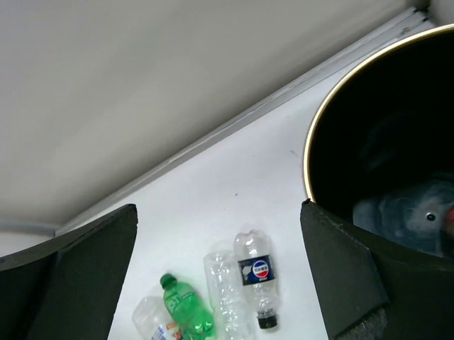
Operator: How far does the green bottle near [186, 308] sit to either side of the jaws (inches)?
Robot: 2.7 left
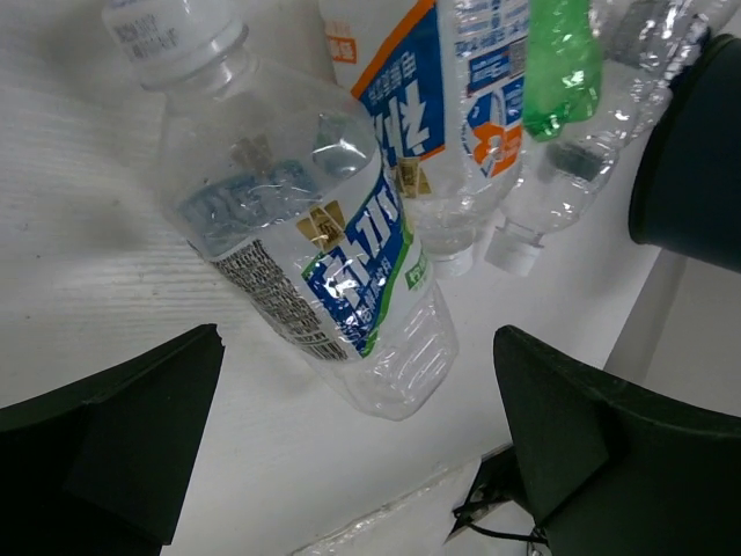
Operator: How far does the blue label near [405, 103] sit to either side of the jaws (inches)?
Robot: 0.7 right
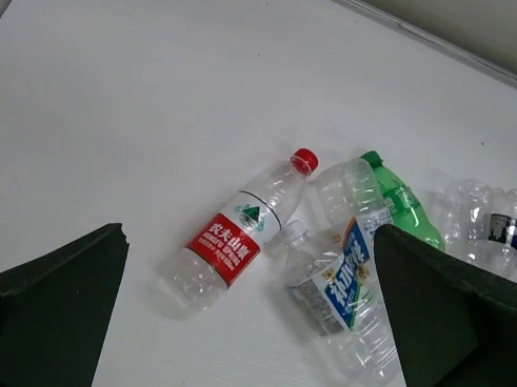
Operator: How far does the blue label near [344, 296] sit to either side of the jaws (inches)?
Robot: 3.6 right
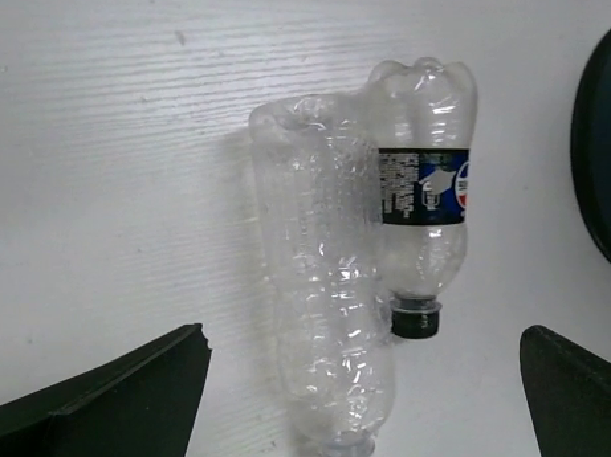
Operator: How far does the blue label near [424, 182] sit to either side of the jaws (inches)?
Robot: 1.1 right
